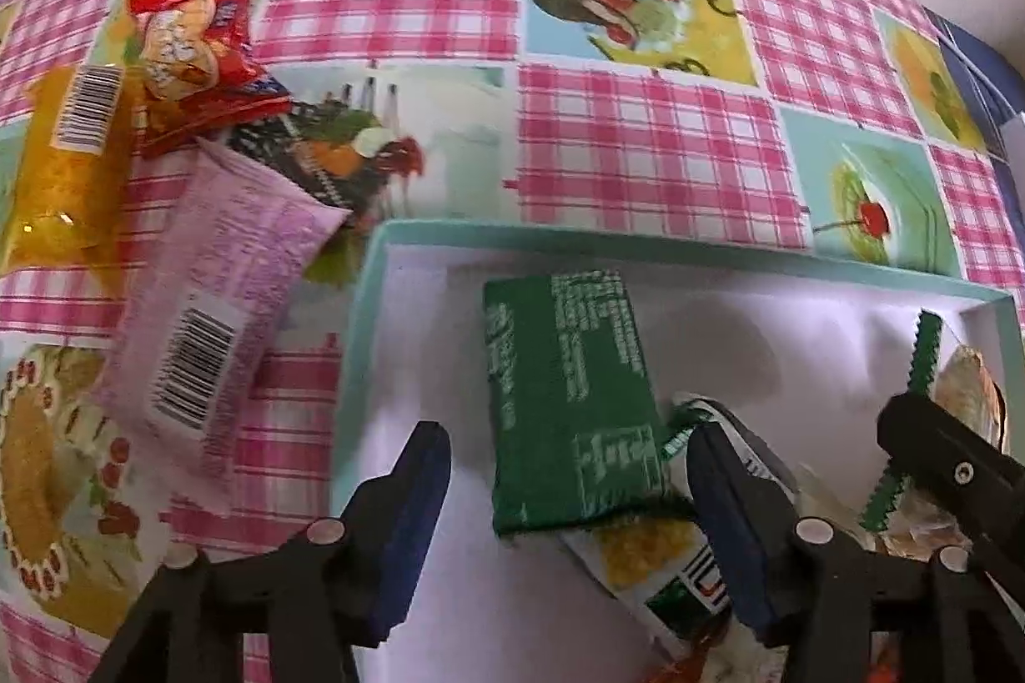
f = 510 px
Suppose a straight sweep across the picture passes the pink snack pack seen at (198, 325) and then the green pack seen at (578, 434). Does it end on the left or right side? right
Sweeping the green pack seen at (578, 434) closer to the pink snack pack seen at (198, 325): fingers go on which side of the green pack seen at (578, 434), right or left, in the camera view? right
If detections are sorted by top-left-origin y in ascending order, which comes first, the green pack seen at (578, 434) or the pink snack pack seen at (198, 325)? the pink snack pack
